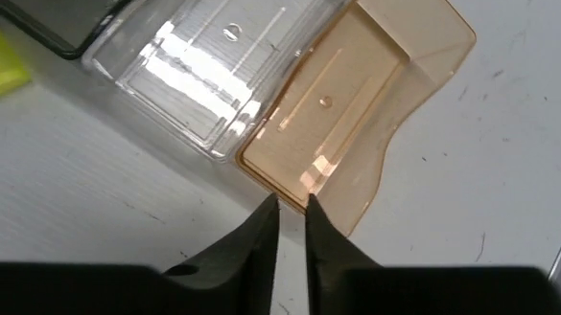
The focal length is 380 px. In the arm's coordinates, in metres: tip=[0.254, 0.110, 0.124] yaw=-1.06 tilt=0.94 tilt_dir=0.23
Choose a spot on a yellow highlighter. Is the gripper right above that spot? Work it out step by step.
Yellow highlighter: at (13, 76)
Where the gripper would land: (240, 184)
Offset right in the picture: about -0.124 m
Offset up in the picture: about 0.060 m
Picture right, in the arm's axes = (cos(yaw), sin(yaw)) = (cos(-1.06), sin(-1.06)) = (0.489, -0.872)
Picture up, in the arm's axes = (-sin(yaw), cos(yaw)) = (0.872, 0.489)
Move = offset right * picture right + offset up * picture up = -0.124 * (0.489, -0.872) + 0.060 * (0.872, 0.489) = (-0.008, 0.137) m
New position = tip + move = (0.254, 0.110) + (-0.008, 0.137) = (0.246, 0.247) m
Length of the move = sqrt((-0.008)^2 + 0.137^2) = 0.137 m
Lined up (within 0.02 m)? 0.137 >= 0.02, so no
